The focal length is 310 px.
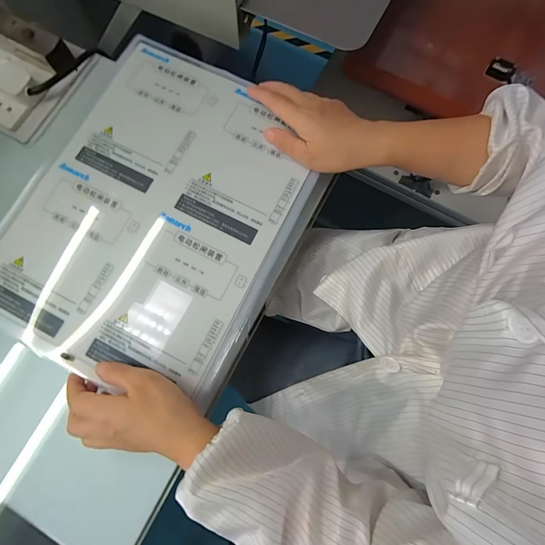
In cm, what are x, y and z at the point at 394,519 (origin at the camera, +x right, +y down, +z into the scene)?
(9.2, 18.8, 24.3)

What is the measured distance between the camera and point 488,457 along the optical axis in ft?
0.61

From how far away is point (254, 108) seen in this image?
37.9 cm

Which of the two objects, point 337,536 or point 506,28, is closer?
point 337,536

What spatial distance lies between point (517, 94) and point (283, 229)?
260mm

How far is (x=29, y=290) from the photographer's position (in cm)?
32.5

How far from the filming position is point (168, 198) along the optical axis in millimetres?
349

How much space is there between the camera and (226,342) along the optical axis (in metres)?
0.33

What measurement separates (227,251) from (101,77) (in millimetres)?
326

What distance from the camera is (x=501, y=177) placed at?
338 millimetres

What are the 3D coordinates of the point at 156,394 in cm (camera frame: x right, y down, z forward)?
(-10.2, 10.7, 26.8)

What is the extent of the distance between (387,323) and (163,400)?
0.778ft

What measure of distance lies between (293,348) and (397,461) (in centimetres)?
19.1

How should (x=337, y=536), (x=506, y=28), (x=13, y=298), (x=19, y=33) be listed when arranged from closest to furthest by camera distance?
1. (x=337, y=536)
2. (x=13, y=298)
3. (x=19, y=33)
4. (x=506, y=28)

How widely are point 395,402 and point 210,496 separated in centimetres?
19.1

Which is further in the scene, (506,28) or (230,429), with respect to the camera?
(506,28)

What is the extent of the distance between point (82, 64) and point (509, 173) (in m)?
0.55

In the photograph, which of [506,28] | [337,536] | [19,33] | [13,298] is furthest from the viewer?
[506,28]

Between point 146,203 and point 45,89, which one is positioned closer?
point 146,203

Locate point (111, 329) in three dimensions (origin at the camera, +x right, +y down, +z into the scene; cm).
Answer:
(-17.0, 6.0, 31.8)

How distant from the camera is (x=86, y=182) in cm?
35.0

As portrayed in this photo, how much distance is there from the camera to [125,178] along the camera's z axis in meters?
0.35

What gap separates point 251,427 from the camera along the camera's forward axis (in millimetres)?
265
